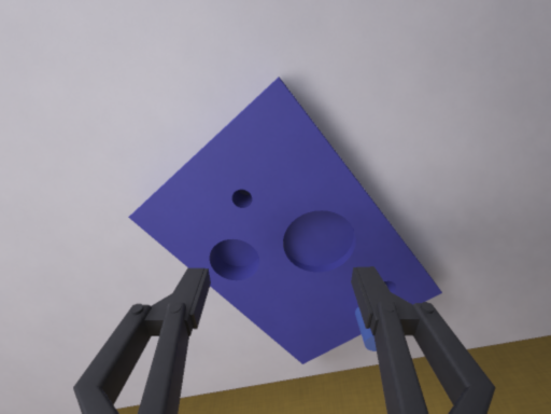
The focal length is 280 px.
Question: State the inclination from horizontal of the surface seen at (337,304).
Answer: 0°

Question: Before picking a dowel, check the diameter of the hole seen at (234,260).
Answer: 4 cm

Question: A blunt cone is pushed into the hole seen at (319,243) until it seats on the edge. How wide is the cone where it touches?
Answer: 5 cm

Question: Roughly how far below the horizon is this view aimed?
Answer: 64°

